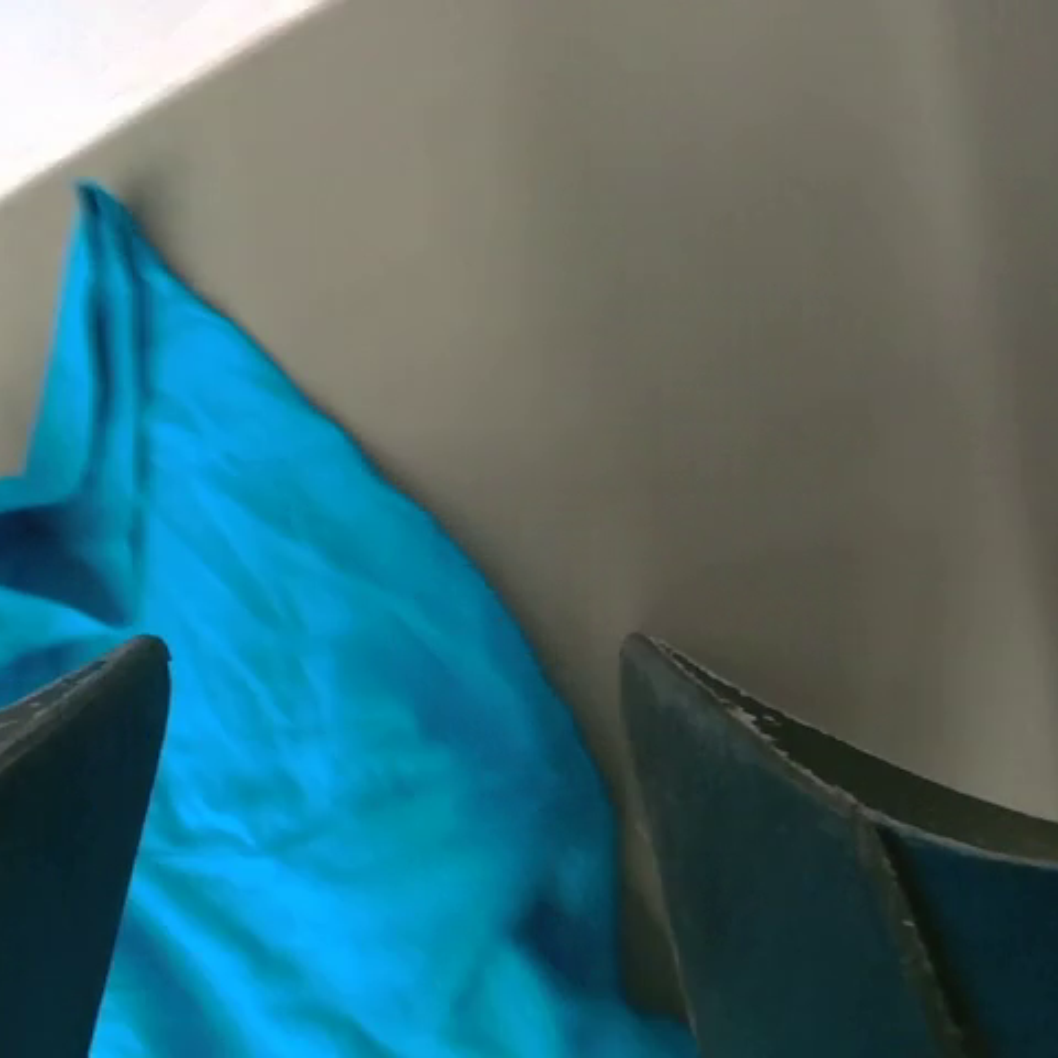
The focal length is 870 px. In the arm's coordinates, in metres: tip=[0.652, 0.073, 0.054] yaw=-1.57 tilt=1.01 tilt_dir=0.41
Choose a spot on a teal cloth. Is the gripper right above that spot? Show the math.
Teal cloth: pixel (378, 860)
Spot straight below the gripper: (440, 645)
Gap right in the picture ~ -0.016 m
Gap up in the picture ~ -0.045 m
Picture right, in the arm's axes = (cos(yaw), sin(yaw)) = (cos(-1.57), sin(-1.57)) = (0.001, -1.000)
Picture up, in the arm's axes = (-sin(yaw), cos(yaw)) = (1.000, 0.001)
Move = gap right * picture right + gap up * picture up = -0.016 * (0.001, -1.000) + (-0.045) * (1.000, 0.001) = (-0.045, 0.016) m
Target = tip + move = (0.652, 0.073) + (-0.045, 0.016) = (0.607, 0.089) m
Length of the move = sqrt((-0.045)**2 + 0.016**2) = 0.048 m
Lined up (within 0.02 m)? 0.048 >= 0.02, so no
